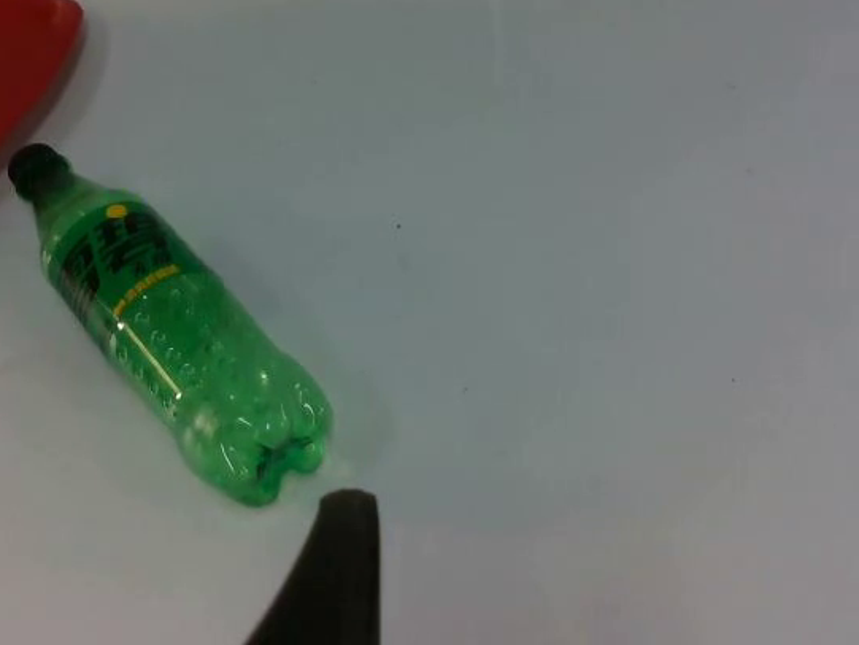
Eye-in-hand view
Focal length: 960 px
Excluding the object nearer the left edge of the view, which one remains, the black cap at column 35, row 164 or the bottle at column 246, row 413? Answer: The bottle
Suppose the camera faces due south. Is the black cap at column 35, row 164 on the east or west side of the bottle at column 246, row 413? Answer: East
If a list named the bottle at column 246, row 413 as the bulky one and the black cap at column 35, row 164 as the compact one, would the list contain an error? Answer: No
